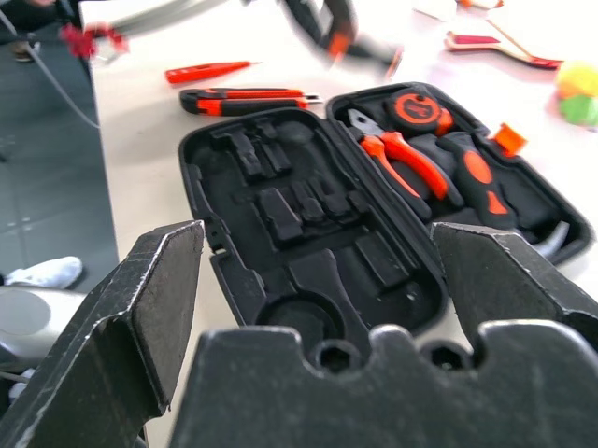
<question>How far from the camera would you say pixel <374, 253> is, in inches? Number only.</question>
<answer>10.8</answer>
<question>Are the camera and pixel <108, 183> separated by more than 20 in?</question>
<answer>no</answer>
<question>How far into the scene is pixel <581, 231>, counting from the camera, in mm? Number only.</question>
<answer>279</answer>
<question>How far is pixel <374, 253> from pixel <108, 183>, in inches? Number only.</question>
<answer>9.3</answer>
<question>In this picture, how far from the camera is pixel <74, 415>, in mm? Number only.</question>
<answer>53</answer>
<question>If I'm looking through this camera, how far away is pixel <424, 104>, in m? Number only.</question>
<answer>0.374</answer>
